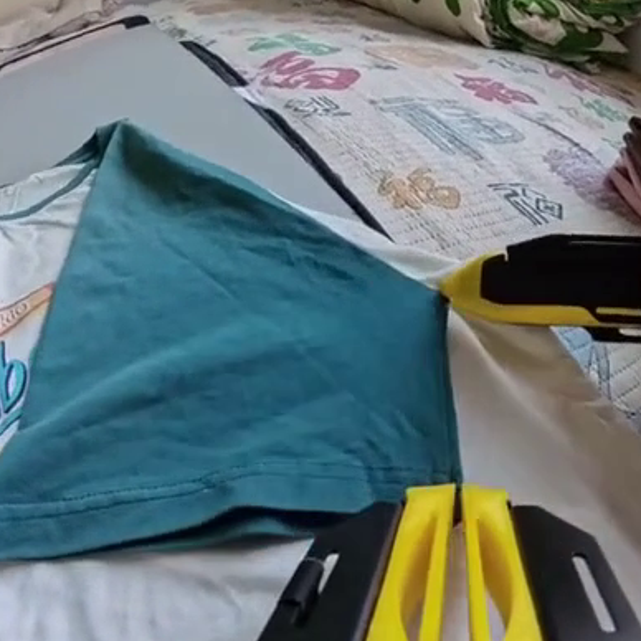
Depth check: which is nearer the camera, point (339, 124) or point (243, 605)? point (243, 605)
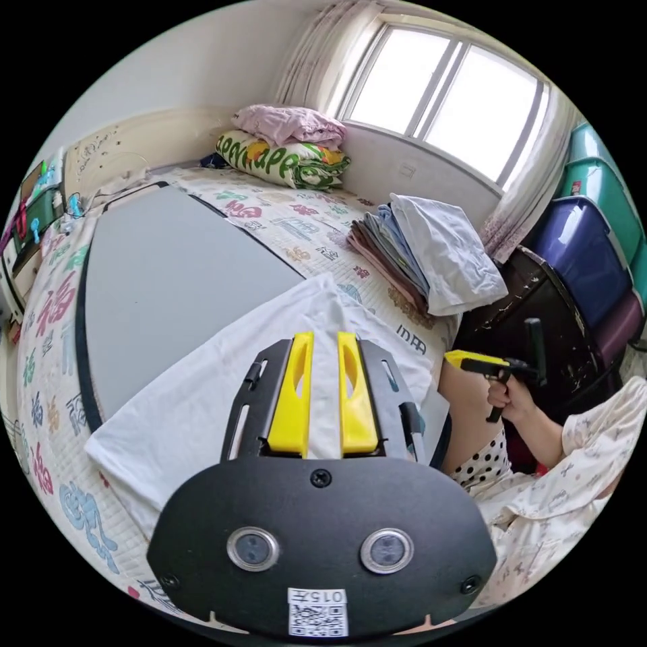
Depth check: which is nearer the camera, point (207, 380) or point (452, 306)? point (207, 380)
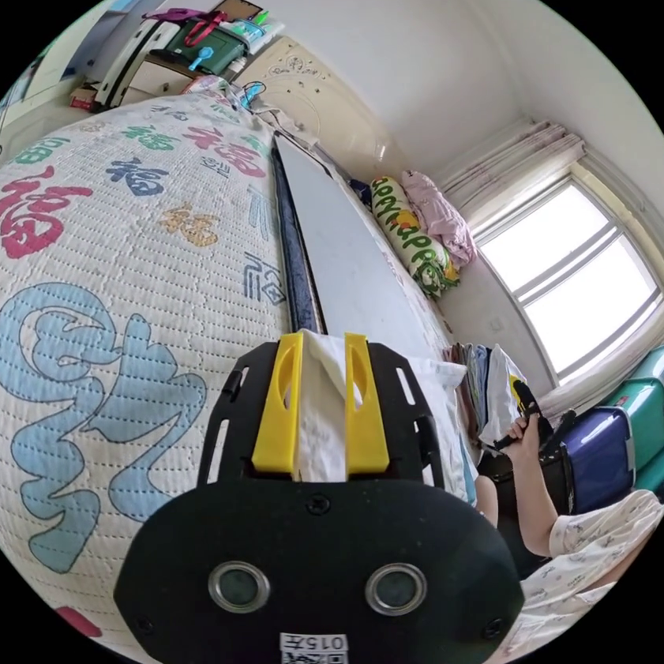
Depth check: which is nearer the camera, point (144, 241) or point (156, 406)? point (156, 406)
